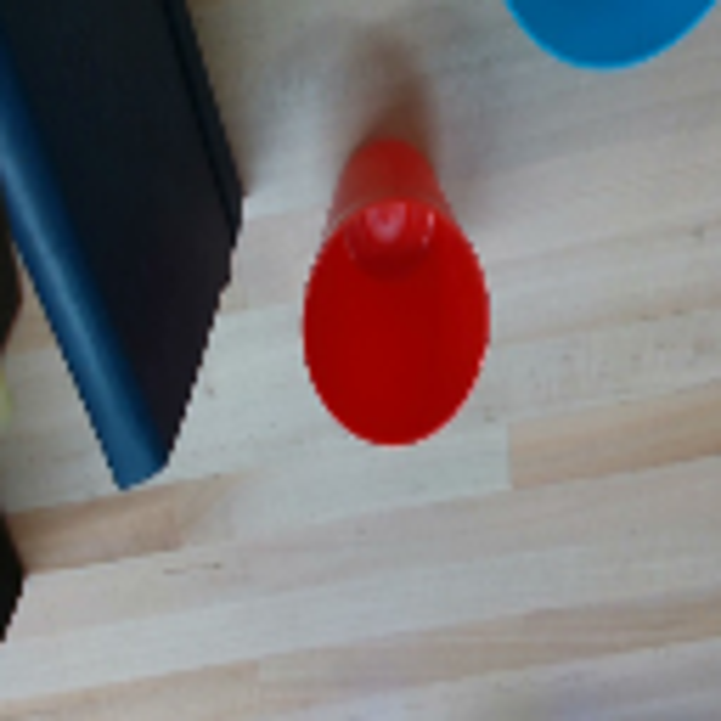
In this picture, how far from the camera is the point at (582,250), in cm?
Around 34.7 centimetres.
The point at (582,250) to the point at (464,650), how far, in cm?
Estimated: 20.8 centimetres.
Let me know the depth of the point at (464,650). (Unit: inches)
Its depth is about 17.5 inches.
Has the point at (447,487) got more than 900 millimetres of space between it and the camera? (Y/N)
N
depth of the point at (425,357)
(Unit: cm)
30.4 centimetres.
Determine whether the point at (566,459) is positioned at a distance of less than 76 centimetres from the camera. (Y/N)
Y
